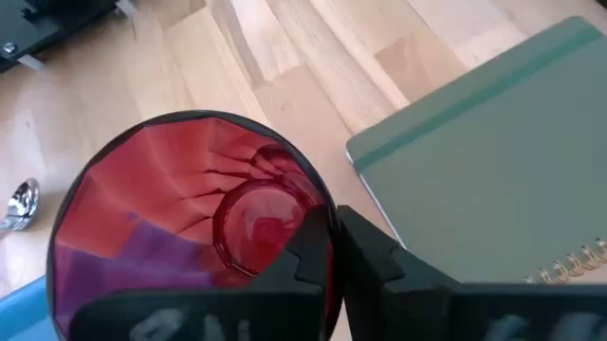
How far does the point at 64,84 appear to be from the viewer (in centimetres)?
29.0

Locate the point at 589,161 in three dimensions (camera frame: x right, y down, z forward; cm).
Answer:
(16.2, -0.5, 17.2)

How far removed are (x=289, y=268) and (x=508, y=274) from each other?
0.159m

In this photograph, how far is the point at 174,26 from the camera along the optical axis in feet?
0.934

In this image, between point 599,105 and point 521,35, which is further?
point 521,35

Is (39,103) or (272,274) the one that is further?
(39,103)

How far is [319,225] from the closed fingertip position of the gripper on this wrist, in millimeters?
24

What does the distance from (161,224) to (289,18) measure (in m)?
0.212

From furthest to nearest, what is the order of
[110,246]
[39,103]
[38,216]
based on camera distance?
[39,103] > [38,216] > [110,246]

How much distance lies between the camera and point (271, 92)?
24.1 centimetres

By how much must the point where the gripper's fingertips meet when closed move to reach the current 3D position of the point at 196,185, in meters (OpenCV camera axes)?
(-0.050, -0.013, 0.006)

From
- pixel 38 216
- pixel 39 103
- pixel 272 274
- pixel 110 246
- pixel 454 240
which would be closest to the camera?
pixel 272 274

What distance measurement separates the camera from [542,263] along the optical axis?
0.538 ft

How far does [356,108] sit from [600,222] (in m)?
0.153

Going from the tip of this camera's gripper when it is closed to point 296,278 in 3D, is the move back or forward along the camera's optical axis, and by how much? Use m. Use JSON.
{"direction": "back", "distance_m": 0.050}

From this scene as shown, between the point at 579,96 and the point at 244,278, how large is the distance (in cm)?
21.8

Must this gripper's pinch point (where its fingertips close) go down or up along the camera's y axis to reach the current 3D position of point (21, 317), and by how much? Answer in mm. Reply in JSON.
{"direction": "down", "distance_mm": 88}

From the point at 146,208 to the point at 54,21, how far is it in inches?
11.16

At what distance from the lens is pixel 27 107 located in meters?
0.291

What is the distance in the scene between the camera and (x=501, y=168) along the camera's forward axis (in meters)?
0.182

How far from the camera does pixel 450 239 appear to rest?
0.178 m

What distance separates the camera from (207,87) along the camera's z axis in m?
0.256

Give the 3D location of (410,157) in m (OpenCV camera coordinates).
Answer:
(0.068, -0.008, 0.196)

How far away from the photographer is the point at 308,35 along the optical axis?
250 mm

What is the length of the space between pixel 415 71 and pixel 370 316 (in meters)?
0.196

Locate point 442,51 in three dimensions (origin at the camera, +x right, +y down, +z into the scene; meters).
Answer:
(0.100, -0.086, 0.220)

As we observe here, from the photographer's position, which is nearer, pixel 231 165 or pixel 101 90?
pixel 231 165
